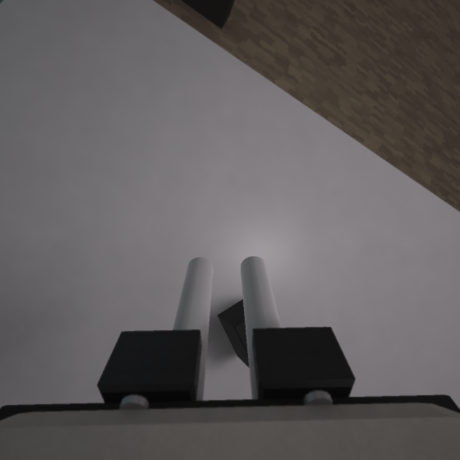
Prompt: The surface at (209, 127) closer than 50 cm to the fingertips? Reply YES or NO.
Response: YES

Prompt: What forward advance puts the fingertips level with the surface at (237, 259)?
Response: 15.2 cm

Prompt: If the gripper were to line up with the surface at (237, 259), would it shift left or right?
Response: right

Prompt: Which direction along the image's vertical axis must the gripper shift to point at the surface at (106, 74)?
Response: up

